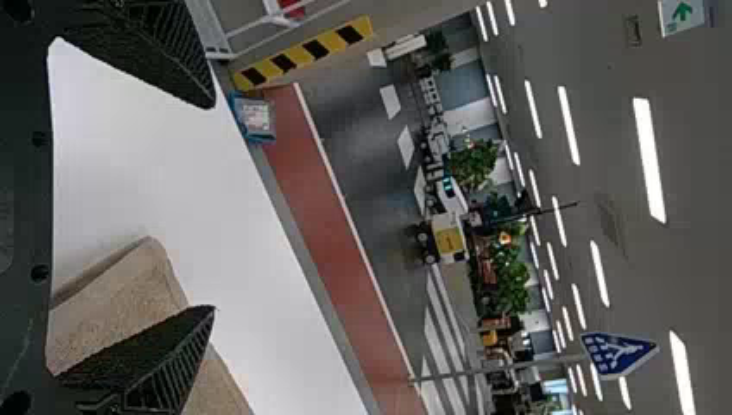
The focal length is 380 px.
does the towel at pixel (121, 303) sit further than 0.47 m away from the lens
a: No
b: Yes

a

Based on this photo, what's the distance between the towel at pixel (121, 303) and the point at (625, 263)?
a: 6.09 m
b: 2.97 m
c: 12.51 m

a

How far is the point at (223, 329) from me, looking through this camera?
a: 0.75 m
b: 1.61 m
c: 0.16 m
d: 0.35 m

d

